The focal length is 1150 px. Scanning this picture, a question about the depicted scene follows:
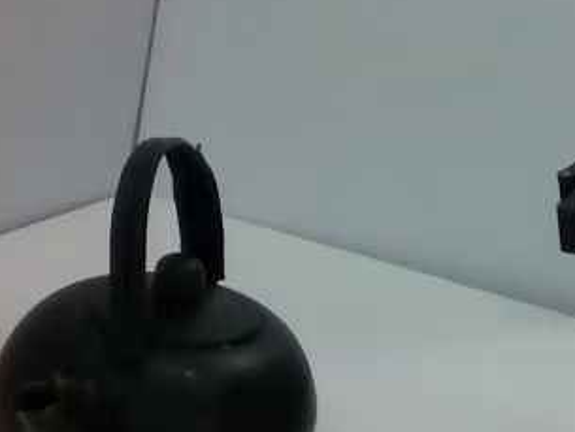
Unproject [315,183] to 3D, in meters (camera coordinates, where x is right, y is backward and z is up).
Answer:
(0.022, -0.912, 0.026)

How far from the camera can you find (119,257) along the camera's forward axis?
428 millimetres

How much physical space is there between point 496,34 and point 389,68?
0.283 ft

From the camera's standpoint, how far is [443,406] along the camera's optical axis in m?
0.65

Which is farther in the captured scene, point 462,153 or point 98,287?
point 462,153

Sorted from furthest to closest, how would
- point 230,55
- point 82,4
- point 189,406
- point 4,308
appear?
point 230,55, point 82,4, point 4,308, point 189,406

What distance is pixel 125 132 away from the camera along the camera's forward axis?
933mm

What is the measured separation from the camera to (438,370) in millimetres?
697

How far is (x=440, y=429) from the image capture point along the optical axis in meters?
0.61

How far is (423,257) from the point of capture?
2.944 ft

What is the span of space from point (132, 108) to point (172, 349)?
517 millimetres

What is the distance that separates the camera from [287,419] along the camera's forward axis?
457mm

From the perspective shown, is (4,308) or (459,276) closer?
(4,308)

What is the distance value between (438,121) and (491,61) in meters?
0.06

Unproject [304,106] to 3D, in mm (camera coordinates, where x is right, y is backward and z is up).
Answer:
(13, -899, 86)

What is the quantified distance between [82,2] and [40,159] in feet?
0.37

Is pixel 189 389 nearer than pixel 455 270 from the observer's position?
Yes

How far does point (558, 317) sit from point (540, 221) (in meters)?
0.07

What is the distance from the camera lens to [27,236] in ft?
2.66

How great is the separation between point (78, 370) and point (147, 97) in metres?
0.53

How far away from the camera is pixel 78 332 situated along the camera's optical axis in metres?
0.45

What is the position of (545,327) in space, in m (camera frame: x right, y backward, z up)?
(0.184, -0.810, -0.080)

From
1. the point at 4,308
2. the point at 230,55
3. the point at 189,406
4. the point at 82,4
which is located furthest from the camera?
the point at 230,55
